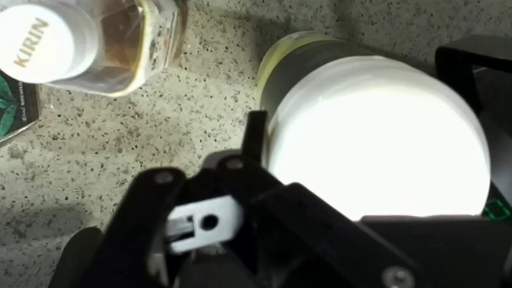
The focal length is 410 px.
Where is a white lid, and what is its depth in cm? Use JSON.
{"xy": [44, 35], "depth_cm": 14.9}
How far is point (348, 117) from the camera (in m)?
0.152
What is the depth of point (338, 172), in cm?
15.4
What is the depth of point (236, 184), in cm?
10.8
